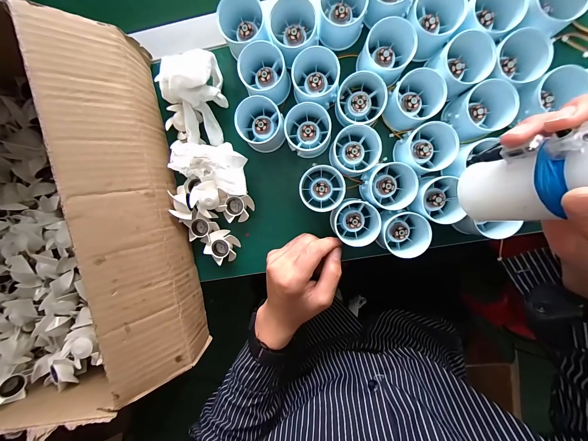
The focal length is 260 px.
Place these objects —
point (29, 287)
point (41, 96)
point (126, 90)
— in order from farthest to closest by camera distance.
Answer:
point (29, 287), point (126, 90), point (41, 96)

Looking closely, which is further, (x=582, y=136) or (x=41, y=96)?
(x=41, y=96)

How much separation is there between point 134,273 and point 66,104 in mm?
174

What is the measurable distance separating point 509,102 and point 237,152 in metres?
0.305

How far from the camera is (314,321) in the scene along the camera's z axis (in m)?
0.500

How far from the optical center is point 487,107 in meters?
0.296

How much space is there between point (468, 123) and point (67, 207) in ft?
1.334

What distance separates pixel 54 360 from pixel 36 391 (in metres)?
0.064

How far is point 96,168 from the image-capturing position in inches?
10.04

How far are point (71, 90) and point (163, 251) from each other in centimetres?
17.8

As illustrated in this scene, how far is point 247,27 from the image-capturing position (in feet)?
0.966

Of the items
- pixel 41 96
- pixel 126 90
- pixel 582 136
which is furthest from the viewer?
pixel 126 90

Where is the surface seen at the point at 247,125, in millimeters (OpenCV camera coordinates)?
(-59, -119, 325)

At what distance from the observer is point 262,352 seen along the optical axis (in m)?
0.332

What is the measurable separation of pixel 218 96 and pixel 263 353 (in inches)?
12.80

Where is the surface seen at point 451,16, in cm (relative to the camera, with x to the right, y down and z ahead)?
(17.0, -22.2, 28.1)

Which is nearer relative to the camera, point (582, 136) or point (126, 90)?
point (582, 136)

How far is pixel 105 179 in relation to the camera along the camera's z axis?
0.855 ft

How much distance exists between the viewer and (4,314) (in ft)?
1.055

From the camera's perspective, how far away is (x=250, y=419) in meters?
0.348

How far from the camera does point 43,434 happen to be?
0.895ft

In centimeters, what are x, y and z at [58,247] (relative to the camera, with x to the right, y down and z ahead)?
(-29.3, 3.3, 32.2)
